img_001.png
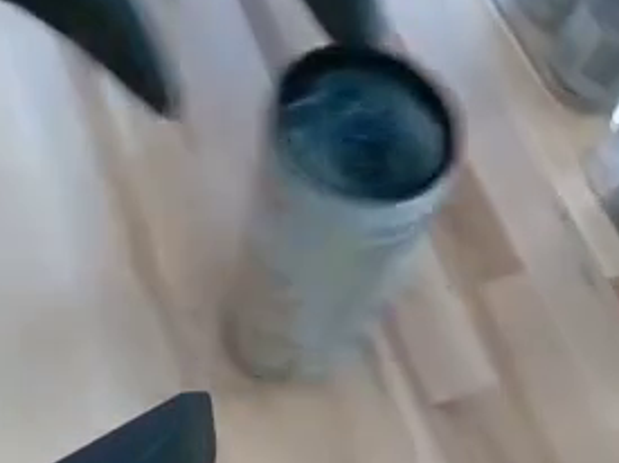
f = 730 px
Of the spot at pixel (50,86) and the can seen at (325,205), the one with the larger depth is the spot at pixel (50,86).
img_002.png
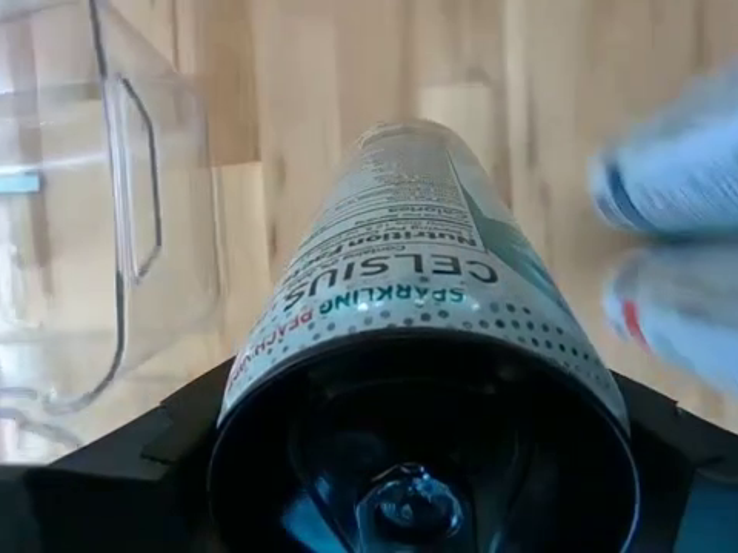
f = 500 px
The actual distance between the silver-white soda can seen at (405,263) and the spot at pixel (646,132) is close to 16.1 cm.
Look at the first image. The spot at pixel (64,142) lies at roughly 37.2 cm from the camera.
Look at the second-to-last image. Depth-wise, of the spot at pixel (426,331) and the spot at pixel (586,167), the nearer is the spot at pixel (426,331).
